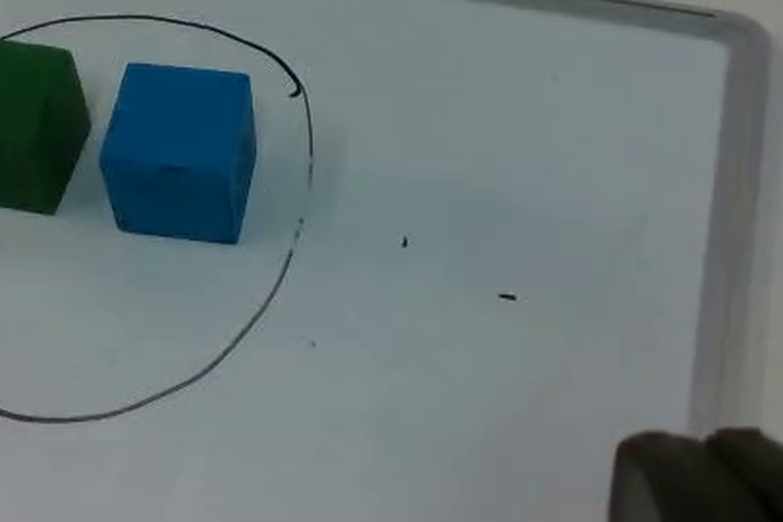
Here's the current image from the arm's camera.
**Approaching the green cube at x=4, y=124 to sweep it over to the blue cube at x=180, y=139: come at it from the left or right, in camera terms? Format: JSON**
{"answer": "left"}

**From the camera's view, is the claim 'the green cube at x=4, y=124 is not left of the blue cube at x=180, y=139' mistaken? Format: JSON**
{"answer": "yes"}

